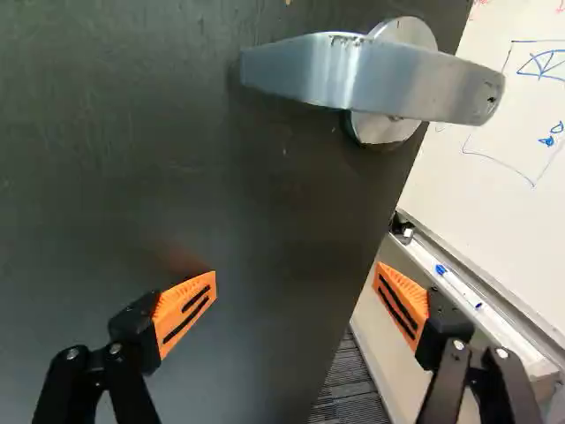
**As seen in the photo, which lies farther from the camera: the surface at (463, 155) or the white whiteboard at (503, 116)?**
The surface at (463, 155).

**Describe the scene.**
A gripper with two orange fingers is in front of a dark surface with a metal handle mounted on it. To the right is a whiteboard with blue drawings, with a marker lying on the ledge below it. A bit of dark grey flooring shows at the bottom.

**Give me the range from the camera to the surface at (403, 411).**
It's roughly 0.747 m from the lens.

**Can you tell if the surface at (140, 182) is more than 0.08 m away from the camera?**
yes

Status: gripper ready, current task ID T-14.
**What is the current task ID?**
The current task ID is T-14.

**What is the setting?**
Indoors, by a dark surface and a whiteboard

**Estimate how far from the lens the surface at (138, 395) is.**
0.082 m.

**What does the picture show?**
It shows a gripper with orange fingers near a dark surface with a metal handle, beside a whiteboard.

